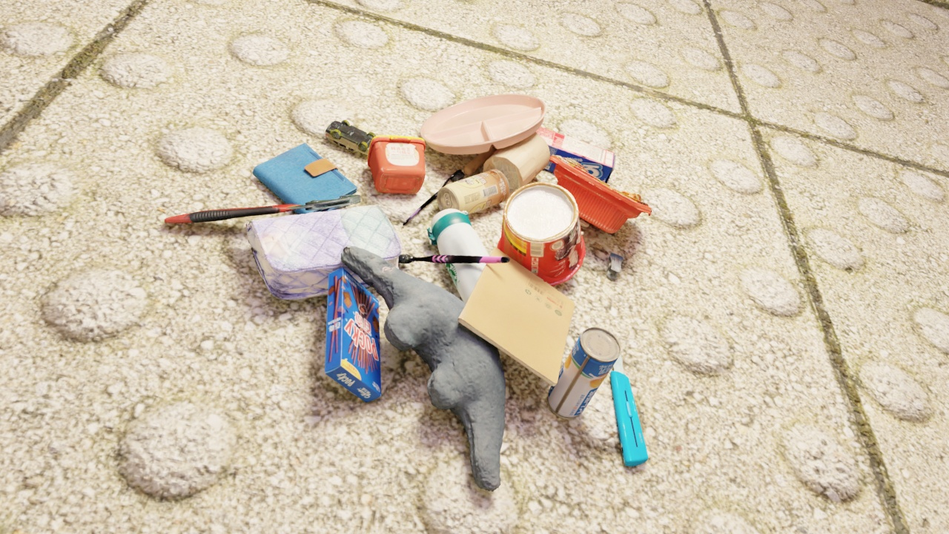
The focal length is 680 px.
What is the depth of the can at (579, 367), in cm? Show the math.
Edge pixels: (606, 330), (558, 416)
True span across the view ≈ 12.6 cm
Span in pixels = sqrt((606 - 558)^2 + (416 - 330)^2) = 98 px
Depth = focal length * true span / span in pixels = 680 * 12.6 / 98 = 87.4 cm
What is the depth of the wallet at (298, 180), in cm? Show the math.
Edge pixels: (252, 171), (356, 188)
True span across the view ≈ 16.5 cm
Span in pixels = sqrt((356 - 252)^2 + (188 - 171)^2) = 105 px
Depth = focal length * true span / span in pixels = 680 * 16.5 / 105 = 106.9 cm
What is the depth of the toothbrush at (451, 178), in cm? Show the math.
Edge pixels: (403, 222), (463, 172)
True span across the view ≈ 13.0 cm
Span in pixels = sqrt((463 - 403)^2 + (222 - 172)^2) = 78 px
Depth = focal length * true span / span in pixels = 680 * 13.0 / 78 = 113.3 cm
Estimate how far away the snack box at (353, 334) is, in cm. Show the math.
Edge pixels: (347, 271), (352, 393)
True span across the view ≈ 15.4 cm
Span in pixels = sqrt((352 - 347)^2 + (393 - 271)^2) = 122 px
Depth = focal length * true span / span in pixels = 680 * 15.4 / 122 = 85.8 cm
